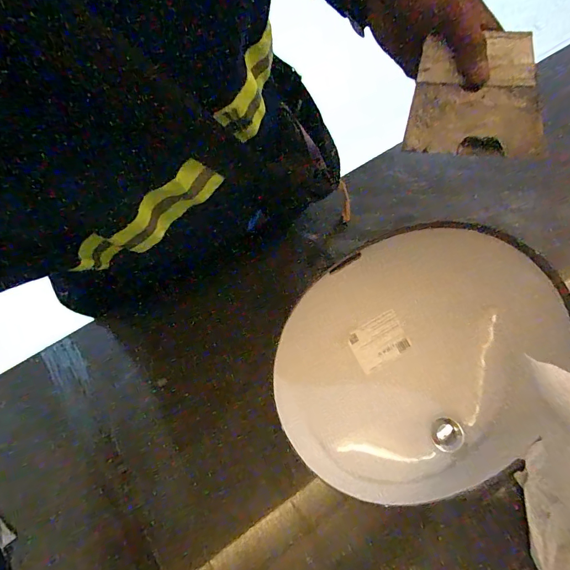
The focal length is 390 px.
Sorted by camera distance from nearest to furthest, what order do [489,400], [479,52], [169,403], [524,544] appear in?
1. [479,52]
2. [524,544]
3. [169,403]
4. [489,400]

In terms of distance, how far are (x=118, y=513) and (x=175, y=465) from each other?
77 mm

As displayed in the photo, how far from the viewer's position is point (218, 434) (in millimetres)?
499

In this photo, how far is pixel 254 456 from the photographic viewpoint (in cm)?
48.1

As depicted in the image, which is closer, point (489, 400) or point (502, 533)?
point (502, 533)

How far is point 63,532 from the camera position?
1.457 feet

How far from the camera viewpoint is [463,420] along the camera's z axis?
65.1cm

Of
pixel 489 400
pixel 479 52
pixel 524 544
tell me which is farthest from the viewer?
pixel 489 400

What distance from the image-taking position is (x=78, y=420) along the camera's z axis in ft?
1.624

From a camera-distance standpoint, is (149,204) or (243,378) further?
(243,378)

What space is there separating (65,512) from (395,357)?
510 millimetres

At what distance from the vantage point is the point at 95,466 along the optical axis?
0.479 m

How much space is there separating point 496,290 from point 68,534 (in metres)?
0.673

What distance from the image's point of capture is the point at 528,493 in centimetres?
42.5

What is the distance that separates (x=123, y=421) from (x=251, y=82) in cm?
42.8

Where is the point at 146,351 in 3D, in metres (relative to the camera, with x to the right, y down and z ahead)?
(-0.189, 0.090, 0.534)

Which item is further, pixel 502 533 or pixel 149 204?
pixel 502 533

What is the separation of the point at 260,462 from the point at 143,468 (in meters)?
0.144

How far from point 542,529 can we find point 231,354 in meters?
0.399

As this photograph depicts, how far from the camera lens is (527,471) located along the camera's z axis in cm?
42.6

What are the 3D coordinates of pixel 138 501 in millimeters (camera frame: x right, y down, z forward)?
(-172, 256, 467)

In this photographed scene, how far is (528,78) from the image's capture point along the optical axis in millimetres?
299

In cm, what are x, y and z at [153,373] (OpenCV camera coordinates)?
(-17.6, 11.8, 52.7)
